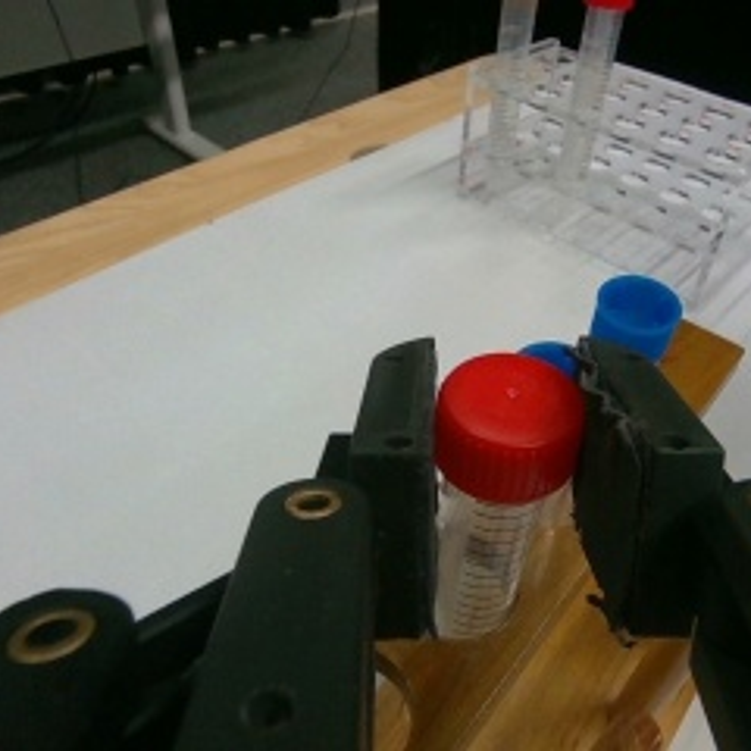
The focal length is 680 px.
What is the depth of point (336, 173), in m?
0.413
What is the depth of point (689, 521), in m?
0.071
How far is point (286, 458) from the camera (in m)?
0.253
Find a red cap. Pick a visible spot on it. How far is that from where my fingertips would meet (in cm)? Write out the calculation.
Where the fingertips would meet: at (499, 421), depth ≈ 11.4 cm
Red cap: at (508, 402), depth ≈ 8.7 cm
Forward = object depth - fingertip depth = 8.7 - 11.4 = -2.7 cm
Right of the fingertips ≈ -0.1 cm
Down from the fingertips ≈ -0.4 cm
Distance = √(forward² + right² + down²) = √((-2.7)² + (-0.1)² + (-0.4)²) = 2.7 cm
